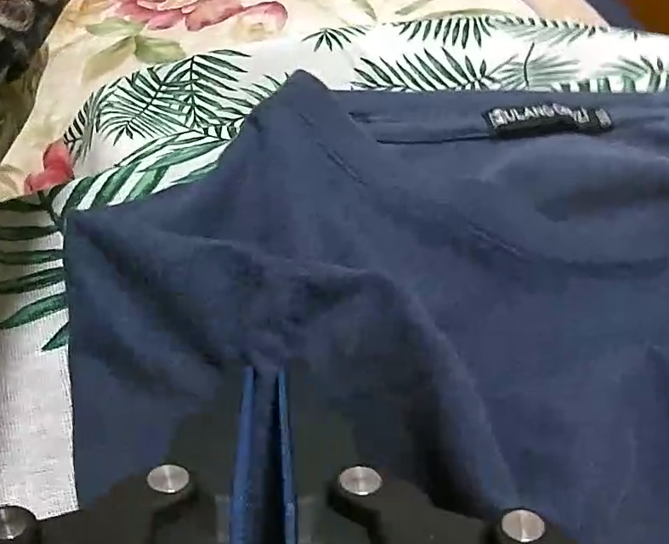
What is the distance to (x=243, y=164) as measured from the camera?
143mm

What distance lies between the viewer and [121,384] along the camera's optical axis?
0.114 meters

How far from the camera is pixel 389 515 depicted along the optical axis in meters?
0.069

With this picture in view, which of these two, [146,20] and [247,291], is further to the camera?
[146,20]

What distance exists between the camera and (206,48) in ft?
2.128

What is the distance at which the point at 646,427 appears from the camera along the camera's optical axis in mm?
111

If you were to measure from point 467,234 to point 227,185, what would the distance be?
6.7cm

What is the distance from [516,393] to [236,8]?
2.484 feet

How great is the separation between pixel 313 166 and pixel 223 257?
0.039 metres

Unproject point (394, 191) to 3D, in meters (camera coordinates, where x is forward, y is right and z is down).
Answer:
(0.147, 0.017, -0.022)

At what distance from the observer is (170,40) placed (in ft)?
2.155

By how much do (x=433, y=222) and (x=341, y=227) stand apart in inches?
1.05

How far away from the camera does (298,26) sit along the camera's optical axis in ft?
2.264

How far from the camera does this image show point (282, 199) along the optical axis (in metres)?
0.136

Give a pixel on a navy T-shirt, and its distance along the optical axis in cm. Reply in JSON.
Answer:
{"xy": [534, 291], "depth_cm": 13.4}

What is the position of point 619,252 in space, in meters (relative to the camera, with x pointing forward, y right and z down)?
(0.146, 0.089, -0.005)

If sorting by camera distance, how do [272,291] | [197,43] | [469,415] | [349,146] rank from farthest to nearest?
[197,43], [349,146], [272,291], [469,415]

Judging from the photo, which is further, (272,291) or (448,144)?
(448,144)
